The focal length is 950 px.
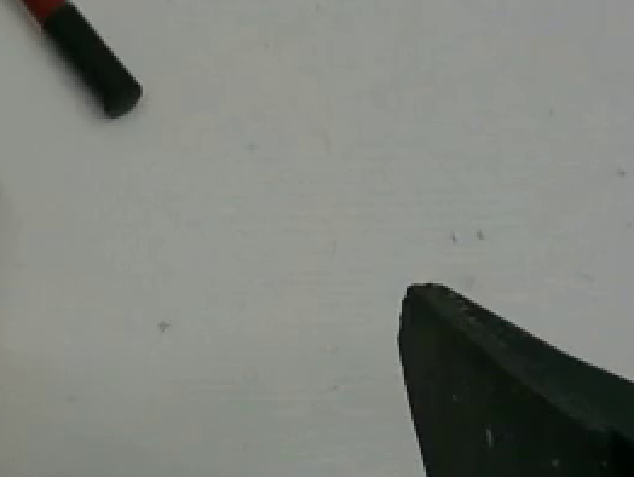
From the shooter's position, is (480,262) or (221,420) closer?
(221,420)

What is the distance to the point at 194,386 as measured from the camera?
23.7 centimetres

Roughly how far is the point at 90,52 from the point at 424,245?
0.369 ft

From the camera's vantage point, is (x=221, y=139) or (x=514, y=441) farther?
(x=221, y=139)

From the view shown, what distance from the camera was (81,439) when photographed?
8.85 inches

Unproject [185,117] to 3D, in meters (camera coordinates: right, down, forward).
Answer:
(-0.040, -0.036, 0.282)

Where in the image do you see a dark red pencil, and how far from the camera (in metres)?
(56, 32), 0.279 metres

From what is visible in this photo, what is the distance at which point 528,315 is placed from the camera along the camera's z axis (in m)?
0.27

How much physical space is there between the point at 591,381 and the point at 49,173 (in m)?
0.19

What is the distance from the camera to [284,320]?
0.826 feet

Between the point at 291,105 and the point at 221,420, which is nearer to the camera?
the point at 221,420

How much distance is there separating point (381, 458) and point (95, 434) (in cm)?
6.9

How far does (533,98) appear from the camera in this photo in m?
0.31

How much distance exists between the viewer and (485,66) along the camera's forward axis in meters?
0.31

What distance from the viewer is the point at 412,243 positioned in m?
0.27

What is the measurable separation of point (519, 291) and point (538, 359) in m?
0.16

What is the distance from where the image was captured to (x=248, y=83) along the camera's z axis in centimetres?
29.3

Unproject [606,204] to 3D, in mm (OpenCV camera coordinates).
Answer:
(82, -10, 290)
